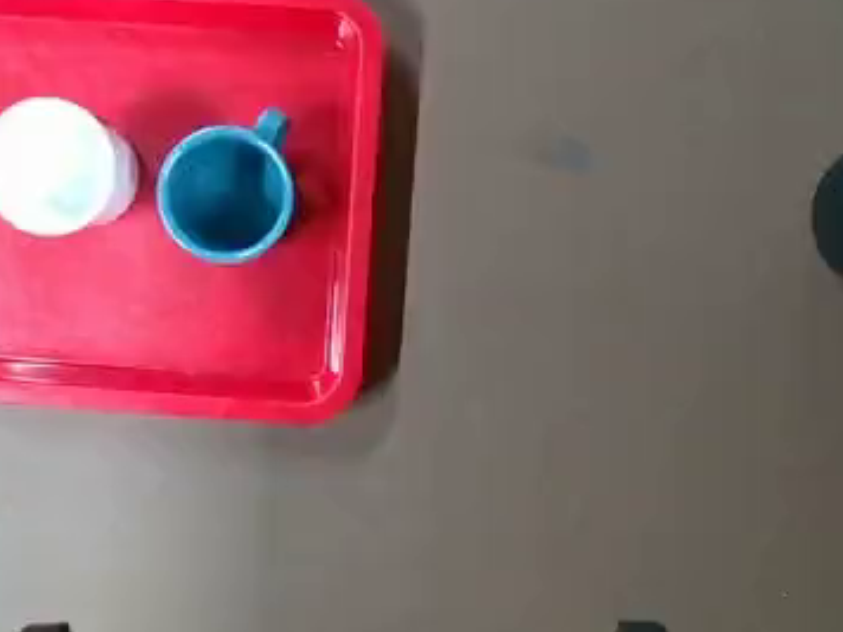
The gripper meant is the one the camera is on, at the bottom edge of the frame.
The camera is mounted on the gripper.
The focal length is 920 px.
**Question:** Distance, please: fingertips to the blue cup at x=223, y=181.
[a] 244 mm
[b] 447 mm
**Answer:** b

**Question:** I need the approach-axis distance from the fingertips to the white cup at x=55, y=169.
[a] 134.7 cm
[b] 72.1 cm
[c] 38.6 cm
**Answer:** c

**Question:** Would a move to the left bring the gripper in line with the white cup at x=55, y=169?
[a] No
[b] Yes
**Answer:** b

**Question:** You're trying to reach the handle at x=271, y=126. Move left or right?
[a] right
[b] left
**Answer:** b

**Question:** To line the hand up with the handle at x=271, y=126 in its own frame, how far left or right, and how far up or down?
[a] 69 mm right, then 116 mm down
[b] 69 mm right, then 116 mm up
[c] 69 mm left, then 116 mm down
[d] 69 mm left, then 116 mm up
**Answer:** d

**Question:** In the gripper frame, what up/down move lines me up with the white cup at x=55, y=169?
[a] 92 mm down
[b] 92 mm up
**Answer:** b

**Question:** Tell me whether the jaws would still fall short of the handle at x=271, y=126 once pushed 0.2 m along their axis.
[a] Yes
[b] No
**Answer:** a

